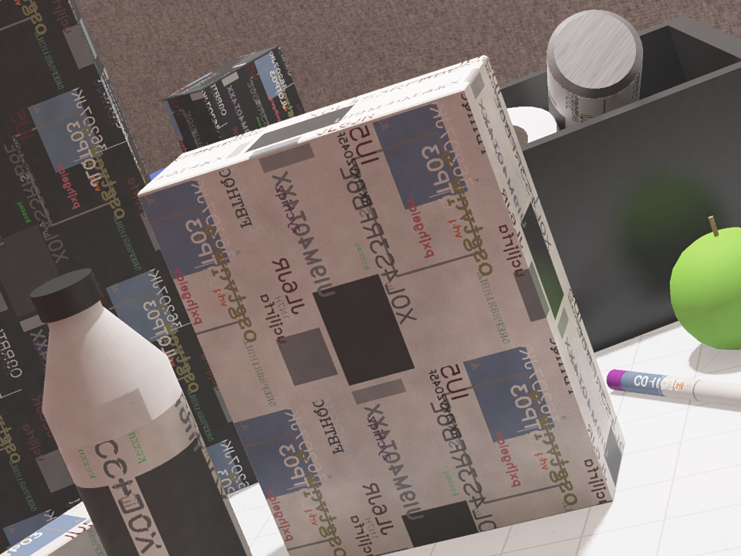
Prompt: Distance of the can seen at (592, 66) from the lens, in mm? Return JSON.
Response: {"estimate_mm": 961}

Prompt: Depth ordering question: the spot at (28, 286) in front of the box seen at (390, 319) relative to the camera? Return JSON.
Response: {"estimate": false}

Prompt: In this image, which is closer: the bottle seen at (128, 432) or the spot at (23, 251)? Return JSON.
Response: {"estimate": "bottle seen at (128, 432)"}

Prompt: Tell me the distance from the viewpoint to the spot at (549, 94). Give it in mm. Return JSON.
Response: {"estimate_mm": 1011}

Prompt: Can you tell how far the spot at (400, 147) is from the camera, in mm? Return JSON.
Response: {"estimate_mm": 735}

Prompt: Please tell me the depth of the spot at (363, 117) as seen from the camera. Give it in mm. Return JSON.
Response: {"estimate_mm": 741}

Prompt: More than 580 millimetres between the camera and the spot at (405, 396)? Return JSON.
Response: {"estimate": true}

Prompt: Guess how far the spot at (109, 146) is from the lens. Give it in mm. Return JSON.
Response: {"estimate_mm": 903}

